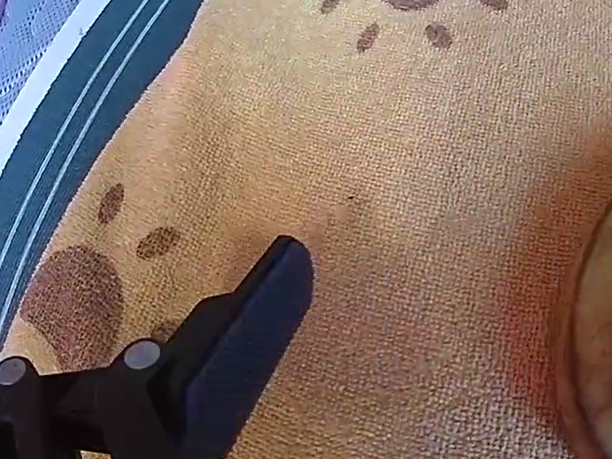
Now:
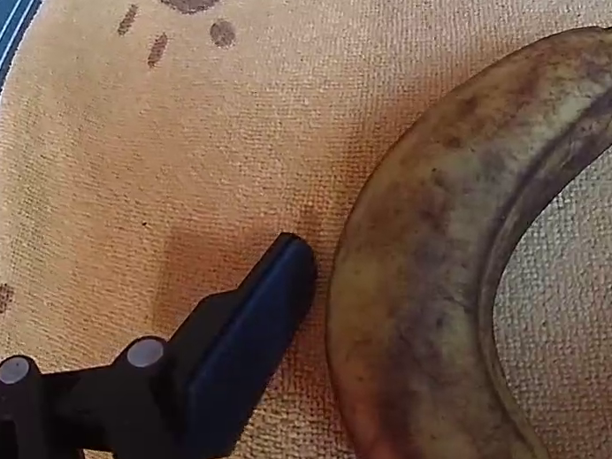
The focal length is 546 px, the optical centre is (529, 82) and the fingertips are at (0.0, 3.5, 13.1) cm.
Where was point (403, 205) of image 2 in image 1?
out of view
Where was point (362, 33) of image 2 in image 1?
[580, 64]
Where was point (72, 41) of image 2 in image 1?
[270, 7]
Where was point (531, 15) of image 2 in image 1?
out of view
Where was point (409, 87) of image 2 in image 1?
out of view
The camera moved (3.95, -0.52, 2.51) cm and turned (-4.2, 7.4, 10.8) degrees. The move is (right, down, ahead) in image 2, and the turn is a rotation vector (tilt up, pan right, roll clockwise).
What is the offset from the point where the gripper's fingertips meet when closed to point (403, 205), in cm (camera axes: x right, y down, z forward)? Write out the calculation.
Same point in image 1: out of view, so can't triangulate
Depth ~ 9.5 cm
Right of the camera = (x - centre x) * depth / focal length = (403 - 529) * 9.5 / 546 = -2.2 cm
Down from the camera = (y - centre y) * depth / focal length = (205 - 82) * 9.5 / 546 = 2.1 cm
Offset = (right, down, depth) - fingertips = (-2.2, 2.1, 9.5) - (0.0, 3.5, 13.1) = (-2.2, -1.4, -3.6) cm
Would closing now pinch that exact spot? no
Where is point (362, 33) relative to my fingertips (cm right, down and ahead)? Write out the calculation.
Same point in image 1: (580, 64)
Lens distortion: small
Corrected for the turn = (580, 64) rotated by (4.2, -7.4, -10.8) degrees = (502, 21)
Disparity in x = 502 - 362 = 140 px
Pixels from centre = 502 - 529 = -27 px
Depth = (focal length * move right - pixels from centre * move ahead) / disparity = (546 * 3.95 - (-27) * 2.51) / 140 = (2156.7 - (-67.77)) / 140 = 2224.47 / 140 = 15.9 cm
Right of the camera ~ -5.1 cm
Down from the camera ~ -1.5 cm
Offset = (right, down, depth) - fingertips = (-5.1, -1.5, 15.9) - (0.0, 3.5, 13.1) = (-5.1, -5.0, 2.8) cm
Would closing now pinch that exact spot? no
